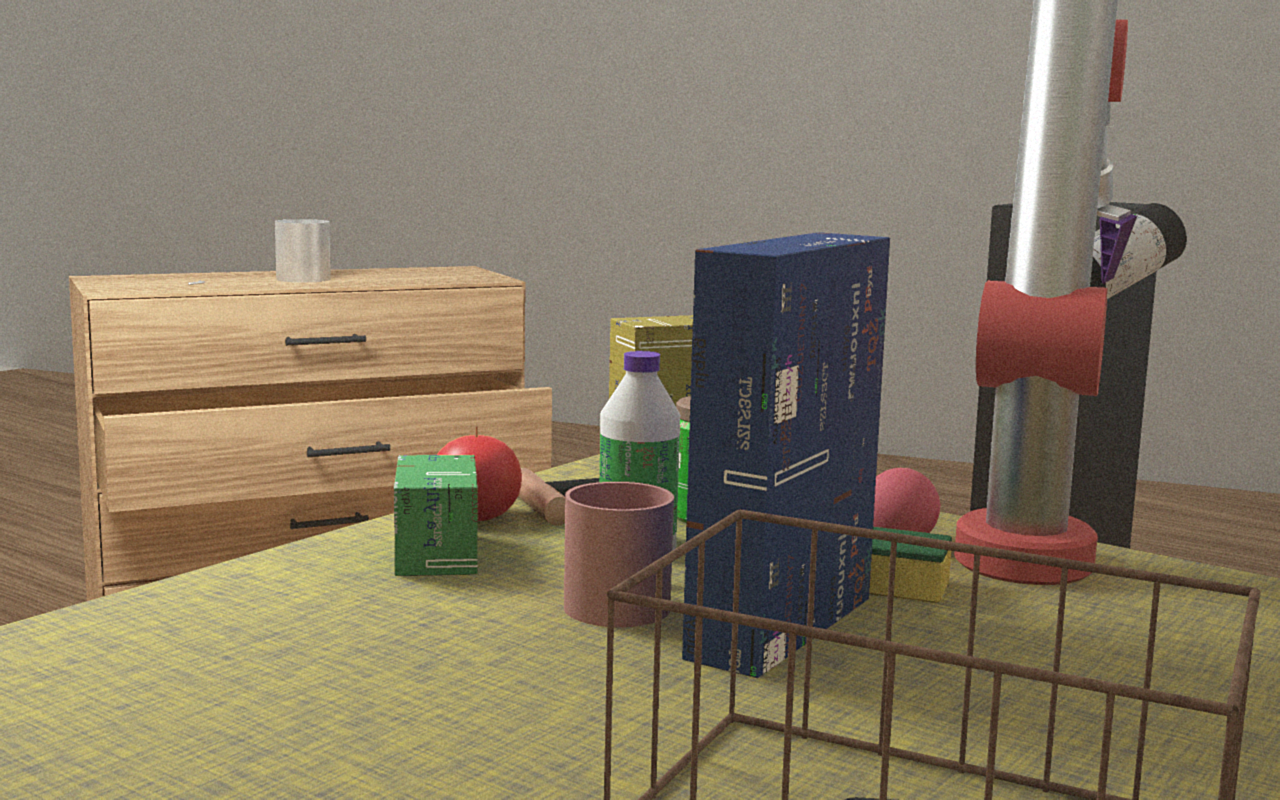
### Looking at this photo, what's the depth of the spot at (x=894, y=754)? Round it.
82 centimeters

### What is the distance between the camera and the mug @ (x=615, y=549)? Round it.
101 centimeters

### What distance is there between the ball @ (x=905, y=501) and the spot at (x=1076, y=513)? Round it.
154 centimeters

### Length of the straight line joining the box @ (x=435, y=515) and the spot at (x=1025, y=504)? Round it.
47 centimeters

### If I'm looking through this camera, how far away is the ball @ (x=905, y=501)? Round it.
121 centimeters

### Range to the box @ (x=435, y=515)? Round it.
112 centimeters

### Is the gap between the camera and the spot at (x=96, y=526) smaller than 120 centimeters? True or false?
False

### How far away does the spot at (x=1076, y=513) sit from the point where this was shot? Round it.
263 centimeters

